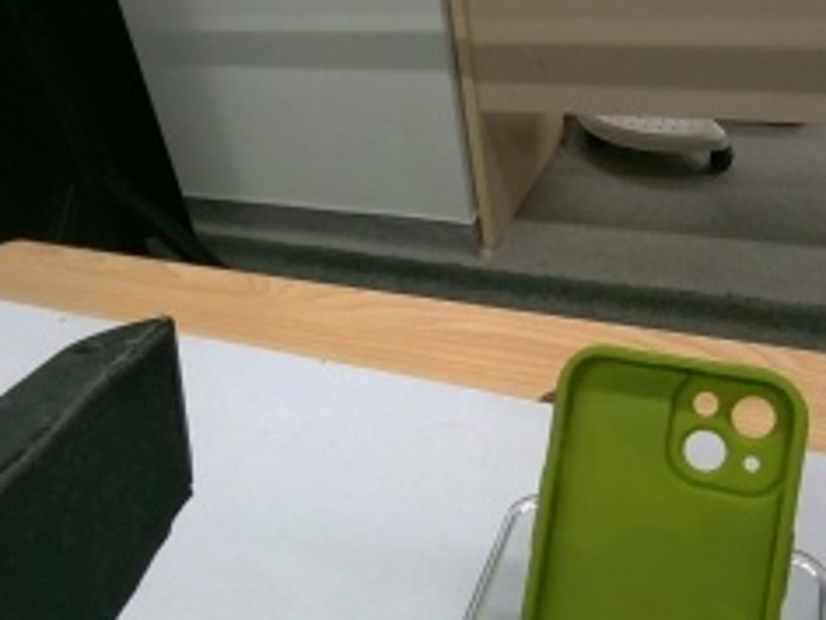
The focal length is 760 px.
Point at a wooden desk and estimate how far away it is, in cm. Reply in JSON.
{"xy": [813, 19], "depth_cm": 118.0}
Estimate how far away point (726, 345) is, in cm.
44.3
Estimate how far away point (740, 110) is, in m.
1.312
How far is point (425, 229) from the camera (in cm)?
169.3
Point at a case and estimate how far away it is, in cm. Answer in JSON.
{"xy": [659, 562], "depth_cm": 23.5}
